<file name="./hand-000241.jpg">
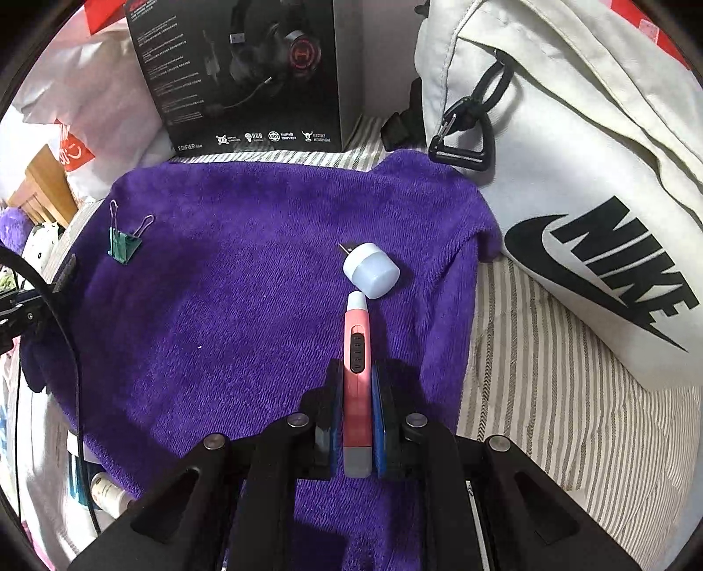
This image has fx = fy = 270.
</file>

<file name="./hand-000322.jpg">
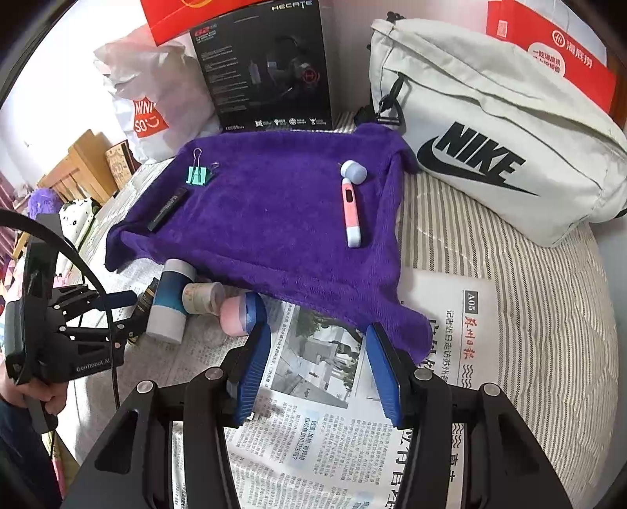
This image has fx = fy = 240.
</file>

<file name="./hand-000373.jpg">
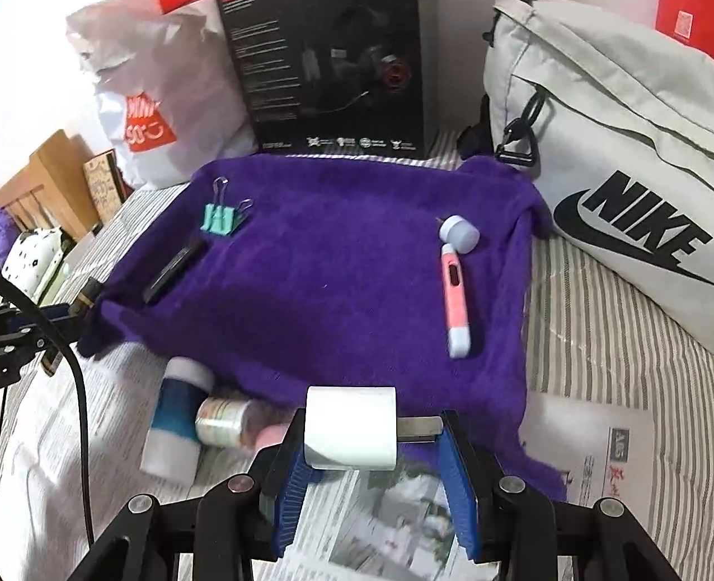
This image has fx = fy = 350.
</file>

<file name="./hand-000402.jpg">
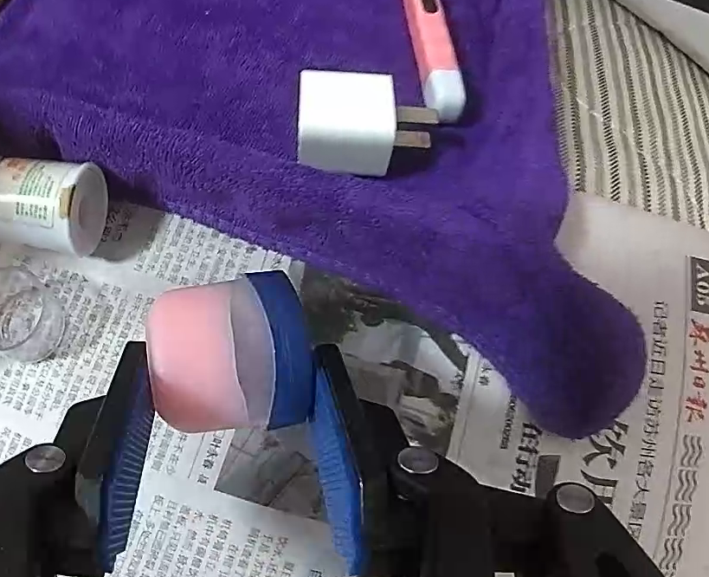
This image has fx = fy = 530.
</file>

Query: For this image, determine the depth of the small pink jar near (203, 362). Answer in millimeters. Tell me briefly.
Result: The depth is 107 mm.
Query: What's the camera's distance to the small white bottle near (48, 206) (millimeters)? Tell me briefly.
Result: Close to 132 mm.
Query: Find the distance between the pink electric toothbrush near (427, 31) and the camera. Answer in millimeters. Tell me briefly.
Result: It's 182 mm away.
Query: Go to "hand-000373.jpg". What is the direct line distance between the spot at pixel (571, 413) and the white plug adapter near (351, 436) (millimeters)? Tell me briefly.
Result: They're about 149 mm apart.
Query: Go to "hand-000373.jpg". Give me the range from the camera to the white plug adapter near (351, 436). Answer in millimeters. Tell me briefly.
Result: Close to 96 mm.
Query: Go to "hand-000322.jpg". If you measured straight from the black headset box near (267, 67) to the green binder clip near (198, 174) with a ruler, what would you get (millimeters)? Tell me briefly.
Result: Approximately 194 mm.
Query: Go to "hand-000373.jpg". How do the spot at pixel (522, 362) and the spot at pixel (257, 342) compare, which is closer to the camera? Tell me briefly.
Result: It looks like the spot at pixel (522, 362) is nearer.
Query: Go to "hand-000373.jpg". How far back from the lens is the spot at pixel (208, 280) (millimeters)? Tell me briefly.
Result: It's about 278 mm away.
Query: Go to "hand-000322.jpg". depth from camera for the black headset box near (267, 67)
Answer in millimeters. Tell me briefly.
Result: It's roughly 261 mm from the lens.
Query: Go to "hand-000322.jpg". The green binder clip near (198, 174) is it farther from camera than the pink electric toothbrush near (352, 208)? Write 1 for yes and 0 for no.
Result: 1
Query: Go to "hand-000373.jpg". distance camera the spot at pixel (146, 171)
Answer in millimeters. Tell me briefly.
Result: Close to 385 mm.
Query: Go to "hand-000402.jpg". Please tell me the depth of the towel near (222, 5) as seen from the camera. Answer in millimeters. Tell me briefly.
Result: 198 mm.
